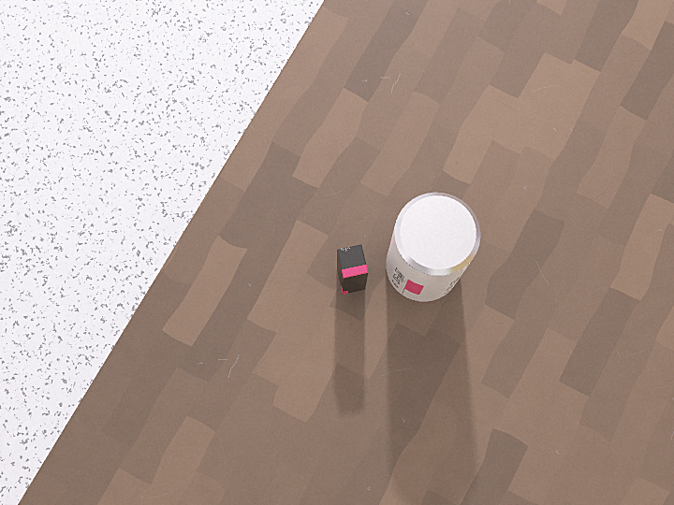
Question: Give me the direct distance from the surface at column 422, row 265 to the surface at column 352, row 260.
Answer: 7.2 centimetres

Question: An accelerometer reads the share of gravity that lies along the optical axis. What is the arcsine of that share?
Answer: 77°

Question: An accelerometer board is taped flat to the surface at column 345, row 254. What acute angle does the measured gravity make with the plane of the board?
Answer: 90°

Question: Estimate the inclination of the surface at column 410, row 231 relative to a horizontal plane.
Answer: 0°

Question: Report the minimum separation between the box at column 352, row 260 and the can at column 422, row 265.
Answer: 2.2 centimetres

